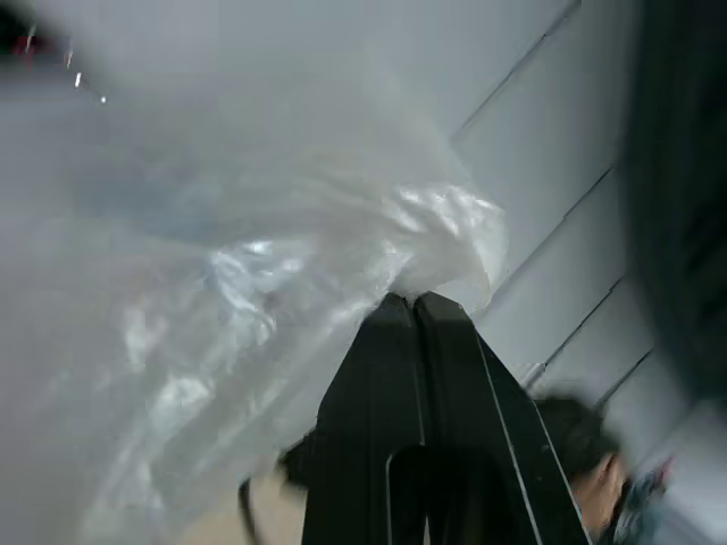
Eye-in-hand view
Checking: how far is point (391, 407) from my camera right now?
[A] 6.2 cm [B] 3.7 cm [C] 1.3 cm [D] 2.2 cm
[A]
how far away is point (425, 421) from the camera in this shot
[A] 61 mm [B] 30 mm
[A]
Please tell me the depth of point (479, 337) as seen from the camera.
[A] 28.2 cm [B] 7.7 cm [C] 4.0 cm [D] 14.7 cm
[B]
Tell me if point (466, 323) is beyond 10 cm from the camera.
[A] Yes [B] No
[B]
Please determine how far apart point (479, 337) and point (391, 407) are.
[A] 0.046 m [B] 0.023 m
[B]
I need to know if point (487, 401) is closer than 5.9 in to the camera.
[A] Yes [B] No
[A]
